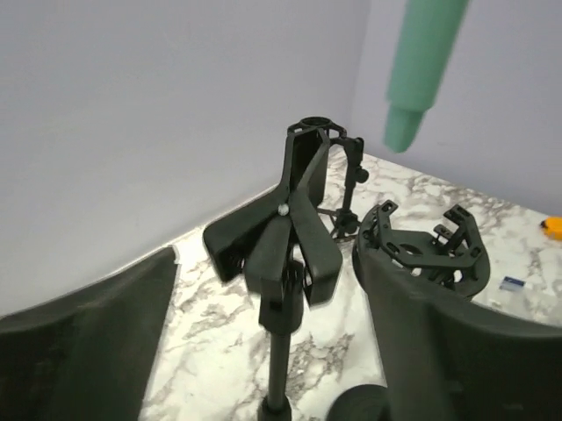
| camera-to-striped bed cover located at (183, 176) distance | Striped bed cover not visible. |
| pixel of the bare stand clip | (294, 237) |
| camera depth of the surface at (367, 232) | 28 cm. |
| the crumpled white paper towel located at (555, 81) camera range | Not in frame. |
